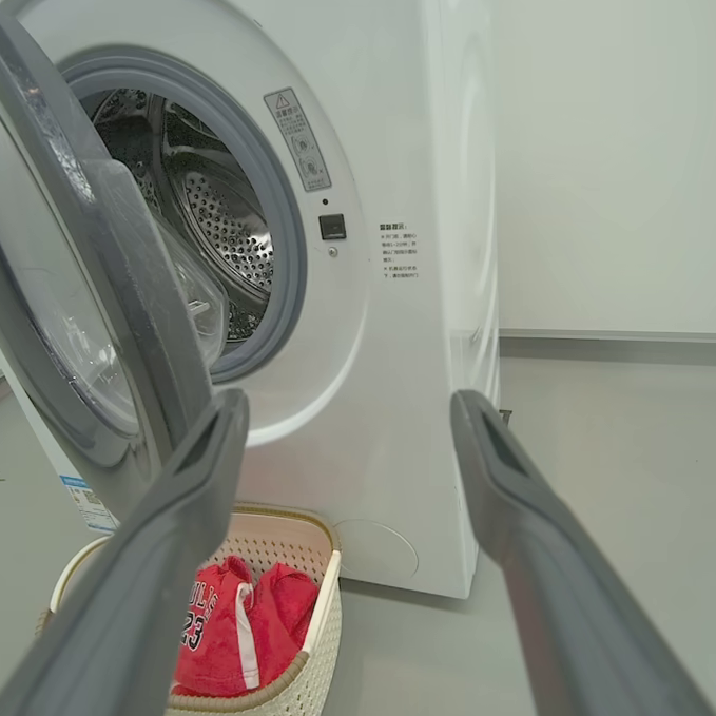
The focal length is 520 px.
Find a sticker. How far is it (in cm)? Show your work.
Position in the image: (281, 101)
Edge pixels: (277, 91), (321, 189)
Apparent size = √((321 − 277)² + (189 − 91)²) = 107 px
Physical size ≈ 7.5 cm
Depth = focal length × physical size ÷ apparent size = 520 × 7.5 ÷ 107 = 36.4 cm
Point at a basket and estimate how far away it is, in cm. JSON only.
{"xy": [285, 536], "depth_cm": 58.0}
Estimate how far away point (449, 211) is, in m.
0.37
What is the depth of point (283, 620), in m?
0.53
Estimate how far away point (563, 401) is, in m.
0.89
